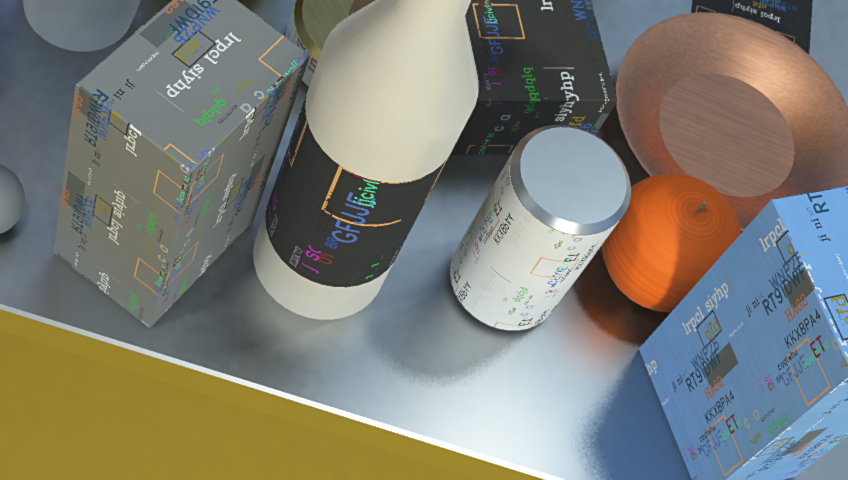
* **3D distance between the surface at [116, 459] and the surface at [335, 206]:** 107 cm
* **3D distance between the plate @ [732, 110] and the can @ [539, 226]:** 27 cm
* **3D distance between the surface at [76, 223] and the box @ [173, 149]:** 12 cm
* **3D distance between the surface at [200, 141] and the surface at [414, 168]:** 10 cm
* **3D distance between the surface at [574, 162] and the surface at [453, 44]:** 15 cm
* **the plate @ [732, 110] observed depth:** 102 cm
